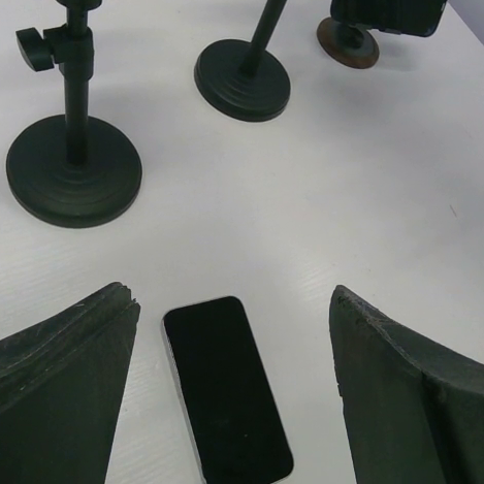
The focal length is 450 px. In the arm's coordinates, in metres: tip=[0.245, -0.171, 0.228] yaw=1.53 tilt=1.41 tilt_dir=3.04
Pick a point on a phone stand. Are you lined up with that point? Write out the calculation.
Phone stand: at (72, 156)
Going straight down, the gripper lands at: (150, 400)
Offset right in the image: about -0.089 m
Offset up in the image: about 0.184 m
Image right, in the arm's axes = (cos(yaw), sin(yaw)) = (cos(1.53), sin(1.53)) = (0.041, 0.999)
Image up, in the arm's axes = (-sin(yaw), cos(yaw)) = (-0.999, 0.041)
Move = offset right * image right + offset up * image up = -0.089 * (0.041, 0.999) + 0.184 * (-0.999, 0.041) = (-0.187, -0.081) m
Goal = tip + move = (0.245, -0.171) + (-0.187, -0.081) = (0.058, -0.252) m
Distance to move = sqrt((-0.187)^2 + (-0.081)^2) = 0.204 m
Lined up (within 0.02 m)? 0.204 >= 0.02, so no
